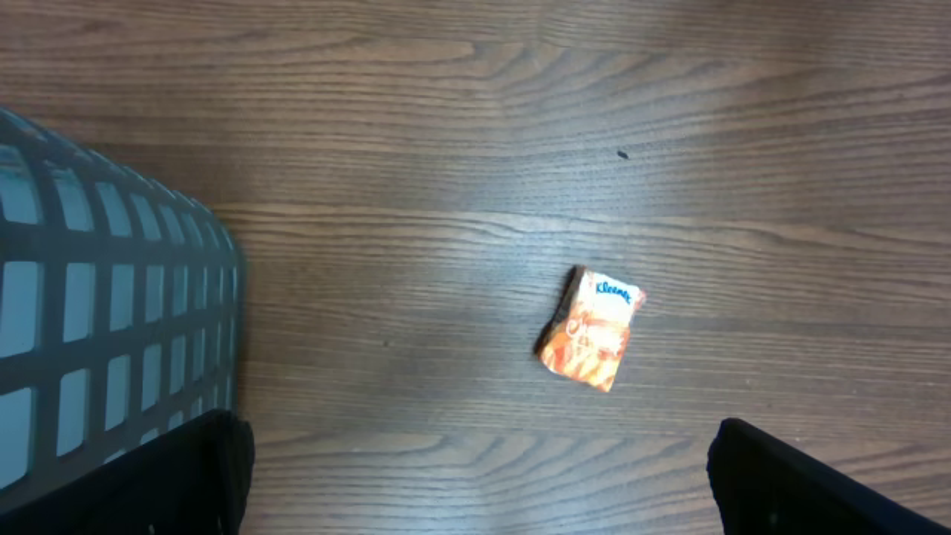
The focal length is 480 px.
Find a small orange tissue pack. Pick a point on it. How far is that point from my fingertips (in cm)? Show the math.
Where the fingertips would meet: at (472, 440), depth ≈ 9.5 cm
Small orange tissue pack: at (586, 339), depth ≈ 32.4 cm
Forward = object depth - fingertip depth = 32.4 - 9.5 = 22.9 cm
Right of the fingertips ≈ 7.4 cm
Down from the fingertips ≈ 1.4 cm
Straight-line distance = sqrt(forward^2 + right^2 + down^2) = sqrt(22.9^2 + 7.4^2 + 1.4^2) = 24.1 cm
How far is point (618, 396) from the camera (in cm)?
35.6
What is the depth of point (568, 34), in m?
0.351
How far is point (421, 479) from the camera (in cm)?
35.2
